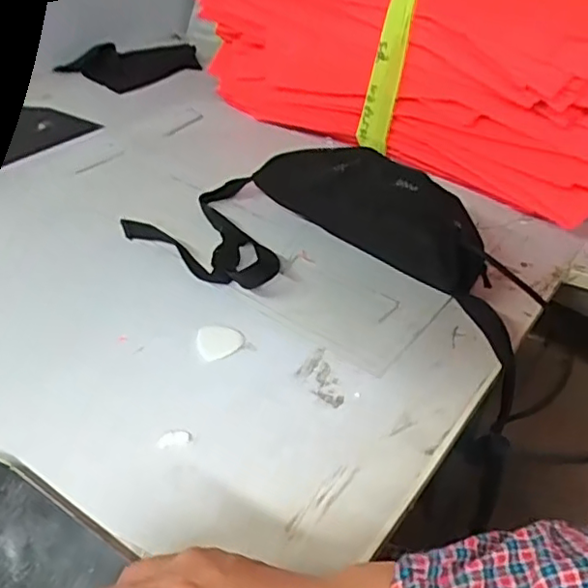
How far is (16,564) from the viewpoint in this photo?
1.226 ft

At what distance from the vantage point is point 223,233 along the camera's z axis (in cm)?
64.8

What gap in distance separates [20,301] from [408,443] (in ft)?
1.397

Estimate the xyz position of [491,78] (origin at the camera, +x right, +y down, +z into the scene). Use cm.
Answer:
(23.3, -25.3, 71.6)

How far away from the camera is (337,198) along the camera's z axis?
617 mm

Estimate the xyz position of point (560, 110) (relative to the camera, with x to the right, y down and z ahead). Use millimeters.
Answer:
(287, -198, 657)

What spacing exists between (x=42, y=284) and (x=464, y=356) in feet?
1.431

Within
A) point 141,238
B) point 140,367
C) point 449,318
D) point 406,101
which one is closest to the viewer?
point 140,367

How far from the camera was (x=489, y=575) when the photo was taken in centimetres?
30.3

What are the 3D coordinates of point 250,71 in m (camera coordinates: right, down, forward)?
(-0.066, -0.343, 0.938)

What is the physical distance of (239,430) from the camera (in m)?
0.473

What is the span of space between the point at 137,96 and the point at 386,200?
0.599 m

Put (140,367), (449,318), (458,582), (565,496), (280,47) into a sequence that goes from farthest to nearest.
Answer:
(565,496) → (280,47) → (449,318) → (140,367) → (458,582)

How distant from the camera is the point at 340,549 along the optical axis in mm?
405

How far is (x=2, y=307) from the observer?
2.097 ft

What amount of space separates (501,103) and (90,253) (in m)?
0.502

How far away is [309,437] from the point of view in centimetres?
47.1

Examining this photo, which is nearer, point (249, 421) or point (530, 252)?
point (249, 421)

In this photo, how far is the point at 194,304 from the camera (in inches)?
22.92

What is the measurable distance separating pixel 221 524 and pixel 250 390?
0.399 ft

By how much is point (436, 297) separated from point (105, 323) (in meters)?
0.322

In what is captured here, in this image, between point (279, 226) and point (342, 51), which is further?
point (342, 51)

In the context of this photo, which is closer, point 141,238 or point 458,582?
point 458,582
